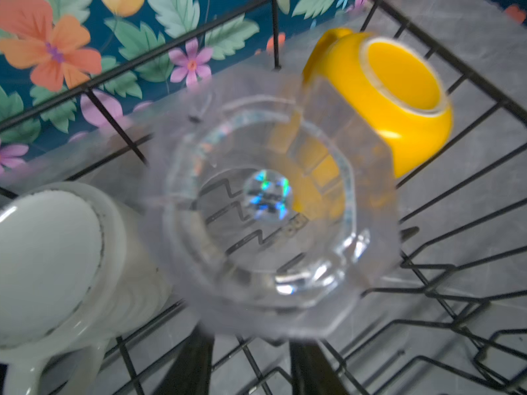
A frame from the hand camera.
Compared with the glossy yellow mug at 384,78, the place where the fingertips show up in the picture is lower.
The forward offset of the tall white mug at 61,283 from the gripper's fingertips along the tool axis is 0.6in.
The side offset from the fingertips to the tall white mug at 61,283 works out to 3.5in to the left.
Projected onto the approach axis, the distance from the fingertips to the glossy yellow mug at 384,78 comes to 2.4in.
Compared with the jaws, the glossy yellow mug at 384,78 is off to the right.
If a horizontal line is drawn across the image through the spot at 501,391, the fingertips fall above it.
